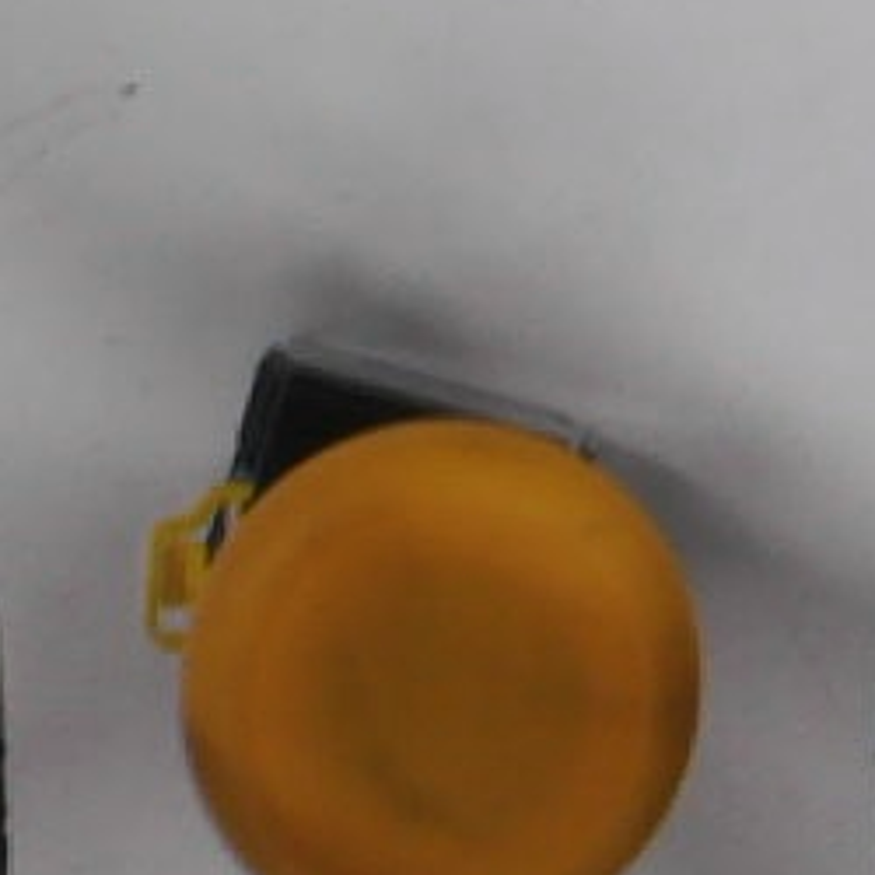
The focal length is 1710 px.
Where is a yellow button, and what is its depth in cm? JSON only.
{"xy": [446, 638], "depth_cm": 12.3}
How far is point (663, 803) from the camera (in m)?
0.128
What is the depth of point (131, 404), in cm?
19.4
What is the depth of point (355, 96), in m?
0.193
